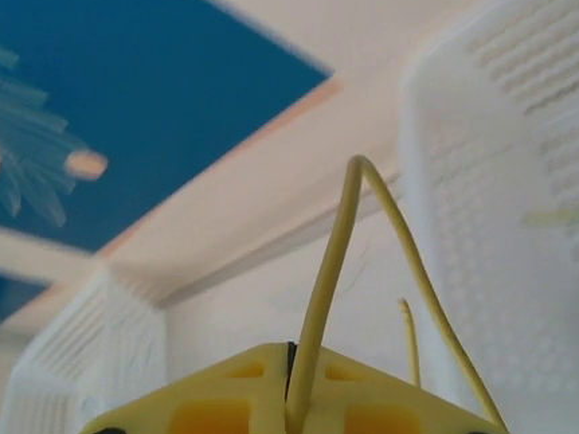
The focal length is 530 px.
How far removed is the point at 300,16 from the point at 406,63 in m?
0.082

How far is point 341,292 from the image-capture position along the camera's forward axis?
482 millimetres

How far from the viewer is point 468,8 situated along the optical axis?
1.045 ft

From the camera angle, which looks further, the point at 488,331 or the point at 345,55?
the point at 345,55

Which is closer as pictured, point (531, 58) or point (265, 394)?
point (265, 394)

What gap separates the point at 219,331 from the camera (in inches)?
24.12

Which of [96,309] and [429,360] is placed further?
[96,309]

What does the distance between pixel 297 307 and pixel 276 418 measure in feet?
1.502

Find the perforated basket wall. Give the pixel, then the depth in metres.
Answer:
[505, 198], 0.343 metres

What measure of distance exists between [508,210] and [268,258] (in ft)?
0.985

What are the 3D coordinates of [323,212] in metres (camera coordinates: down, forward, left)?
(-0.005, 0.541, -0.034)

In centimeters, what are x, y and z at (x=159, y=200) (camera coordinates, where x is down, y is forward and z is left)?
(-1.7, 52.9, 13.1)

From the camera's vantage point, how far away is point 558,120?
1.182 feet

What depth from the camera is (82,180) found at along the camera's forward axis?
0.494 metres

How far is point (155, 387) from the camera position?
2.087 ft

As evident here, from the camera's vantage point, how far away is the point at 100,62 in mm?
358

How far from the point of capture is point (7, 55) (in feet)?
1.154

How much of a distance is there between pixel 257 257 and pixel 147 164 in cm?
18.5

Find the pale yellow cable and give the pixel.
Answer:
[331, 265]
